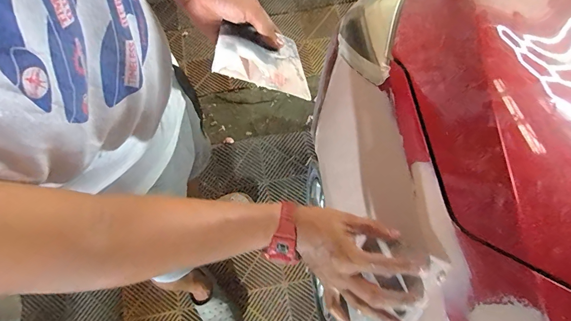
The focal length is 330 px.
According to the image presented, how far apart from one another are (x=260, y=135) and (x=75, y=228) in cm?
123.7

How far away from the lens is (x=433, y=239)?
0.404 metres

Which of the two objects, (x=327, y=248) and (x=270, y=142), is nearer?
(x=327, y=248)

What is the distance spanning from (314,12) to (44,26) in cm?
158.4

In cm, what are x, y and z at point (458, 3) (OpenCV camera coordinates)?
(28.3, -25.8, 54.8)

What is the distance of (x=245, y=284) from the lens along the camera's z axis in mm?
1262

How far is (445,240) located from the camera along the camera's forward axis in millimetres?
394

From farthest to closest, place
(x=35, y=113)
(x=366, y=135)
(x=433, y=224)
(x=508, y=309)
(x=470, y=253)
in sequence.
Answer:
(x=366, y=135), (x=433, y=224), (x=470, y=253), (x=508, y=309), (x=35, y=113)

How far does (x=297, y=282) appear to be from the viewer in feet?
4.123

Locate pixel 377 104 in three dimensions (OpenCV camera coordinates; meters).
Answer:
(0.152, -0.092, 0.552)

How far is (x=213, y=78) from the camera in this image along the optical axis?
63.37 inches

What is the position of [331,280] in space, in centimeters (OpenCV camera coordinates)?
(5.7, 14.8, 41.3)

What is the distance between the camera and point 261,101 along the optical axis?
1.598 metres

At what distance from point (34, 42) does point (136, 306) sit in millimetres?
1263

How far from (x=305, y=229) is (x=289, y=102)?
1.234 meters

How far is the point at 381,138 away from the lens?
525mm

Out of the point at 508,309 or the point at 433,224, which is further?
the point at 433,224

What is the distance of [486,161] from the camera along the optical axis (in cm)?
39.2

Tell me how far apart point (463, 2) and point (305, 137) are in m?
0.983

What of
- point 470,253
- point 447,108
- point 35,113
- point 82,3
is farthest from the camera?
point 447,108

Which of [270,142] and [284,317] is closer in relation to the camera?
[284,317]

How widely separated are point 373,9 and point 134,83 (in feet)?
1.543

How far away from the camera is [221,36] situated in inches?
16.77
